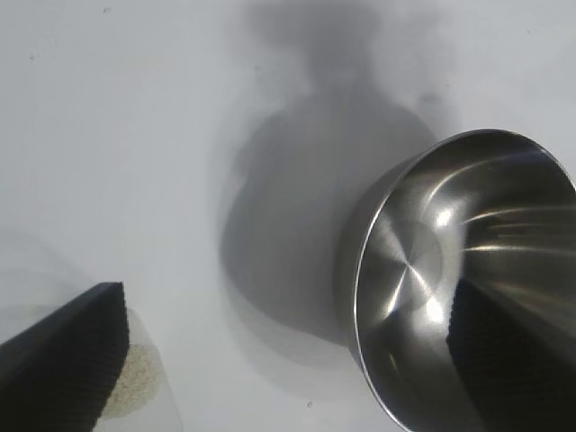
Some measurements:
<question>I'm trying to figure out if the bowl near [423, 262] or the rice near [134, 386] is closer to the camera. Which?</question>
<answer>the rice</answer>
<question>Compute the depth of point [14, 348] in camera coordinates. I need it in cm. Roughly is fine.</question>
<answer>9 cm</answer>
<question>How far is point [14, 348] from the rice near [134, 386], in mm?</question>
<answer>257 mm</answer>
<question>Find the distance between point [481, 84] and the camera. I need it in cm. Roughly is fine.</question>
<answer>43 cm</answer>
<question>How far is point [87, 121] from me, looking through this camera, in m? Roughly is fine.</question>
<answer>0.30 m</answer>
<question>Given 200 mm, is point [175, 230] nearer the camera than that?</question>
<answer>no</answer>
